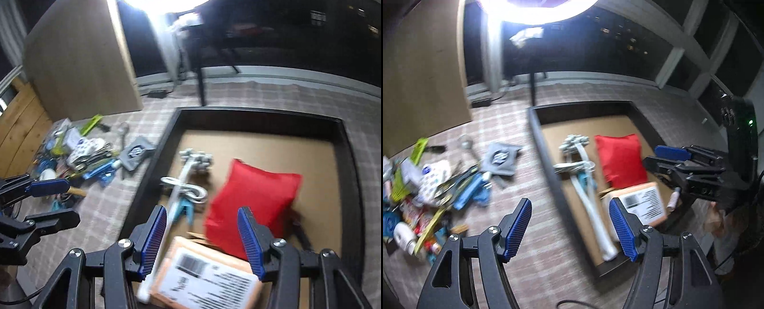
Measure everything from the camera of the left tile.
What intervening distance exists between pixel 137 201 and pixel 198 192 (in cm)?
8.6

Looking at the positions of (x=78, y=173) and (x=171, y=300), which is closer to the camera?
(x=171, y=300)

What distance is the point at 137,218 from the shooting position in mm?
225

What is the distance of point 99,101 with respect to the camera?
1.503 ft

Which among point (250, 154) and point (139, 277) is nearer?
point (139, 277)

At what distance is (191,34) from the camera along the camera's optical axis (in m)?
0.299

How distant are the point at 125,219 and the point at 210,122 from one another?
0.220 m

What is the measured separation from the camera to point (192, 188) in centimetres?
24.5

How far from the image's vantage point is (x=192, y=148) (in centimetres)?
31.4

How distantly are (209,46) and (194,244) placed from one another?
444 mm

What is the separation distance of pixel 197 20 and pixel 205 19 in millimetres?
25

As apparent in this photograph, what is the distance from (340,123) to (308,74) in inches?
8.87

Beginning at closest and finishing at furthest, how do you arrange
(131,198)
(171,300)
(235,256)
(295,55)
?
1. (171,300)
2. (235,256)
3. (131,198)
4. (295,55)

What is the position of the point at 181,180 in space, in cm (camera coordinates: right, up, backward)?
(-1.4, -3.8, -25.5)

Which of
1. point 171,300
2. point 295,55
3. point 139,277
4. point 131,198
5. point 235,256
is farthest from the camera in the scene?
point 295,55

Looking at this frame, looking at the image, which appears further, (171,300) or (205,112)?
(205,112)

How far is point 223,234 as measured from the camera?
18.8 cm

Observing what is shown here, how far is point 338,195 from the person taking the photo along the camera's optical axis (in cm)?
18.9

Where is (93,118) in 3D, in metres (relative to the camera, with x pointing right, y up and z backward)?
(-0.301, 0.116, -0.477)

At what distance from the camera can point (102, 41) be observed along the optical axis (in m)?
0.327

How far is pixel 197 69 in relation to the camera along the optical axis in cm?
34.6

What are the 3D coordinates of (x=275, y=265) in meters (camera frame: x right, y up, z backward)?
(0.037, -0.050, -0.060)

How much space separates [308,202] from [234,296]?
0.163m
